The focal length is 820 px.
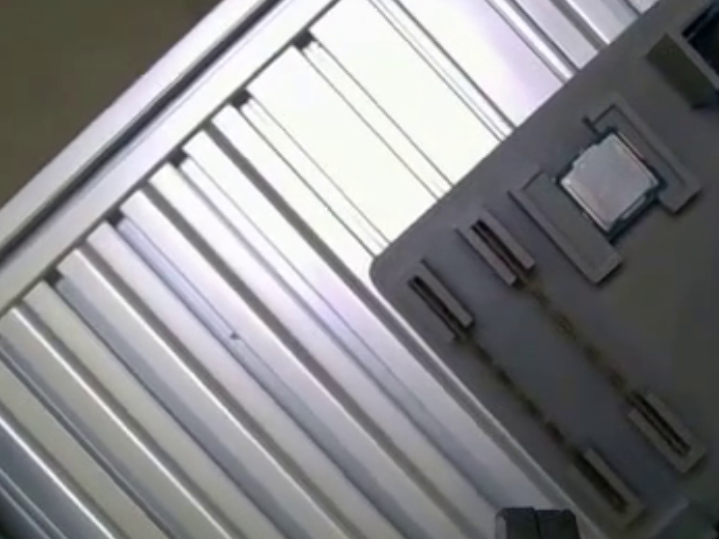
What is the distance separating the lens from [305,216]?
383 mm

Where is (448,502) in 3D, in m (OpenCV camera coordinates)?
(0.041, 0.107, 0.374)

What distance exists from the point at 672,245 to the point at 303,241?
168 mm

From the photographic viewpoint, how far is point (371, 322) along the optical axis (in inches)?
14.92

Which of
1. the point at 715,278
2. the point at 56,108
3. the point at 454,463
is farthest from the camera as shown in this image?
the point at 56,108

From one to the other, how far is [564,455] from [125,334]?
209 mm

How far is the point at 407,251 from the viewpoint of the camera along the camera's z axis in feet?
1.21

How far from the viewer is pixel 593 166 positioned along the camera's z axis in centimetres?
34.7

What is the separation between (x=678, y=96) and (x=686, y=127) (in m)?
0.01

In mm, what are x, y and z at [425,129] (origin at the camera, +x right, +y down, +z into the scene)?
(31, -64, 375)

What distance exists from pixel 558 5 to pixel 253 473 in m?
0.26

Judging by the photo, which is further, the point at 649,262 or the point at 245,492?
the point at 245,492

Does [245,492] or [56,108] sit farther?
[56,108]

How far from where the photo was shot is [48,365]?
40.0cm

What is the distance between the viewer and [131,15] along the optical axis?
3.848ft

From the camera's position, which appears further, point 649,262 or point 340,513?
point 340,513

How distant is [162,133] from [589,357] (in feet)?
0.72

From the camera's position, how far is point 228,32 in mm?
386

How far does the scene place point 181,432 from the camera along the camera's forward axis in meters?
0.39

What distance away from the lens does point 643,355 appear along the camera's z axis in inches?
13.98

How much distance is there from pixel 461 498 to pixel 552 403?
0.202 feet

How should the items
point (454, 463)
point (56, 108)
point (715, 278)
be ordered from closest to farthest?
1. point (715, 278)
2. point (454, 463)
3. point (56, 108)

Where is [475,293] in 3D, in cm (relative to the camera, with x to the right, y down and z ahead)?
(5.2, 1.1, 36.4)
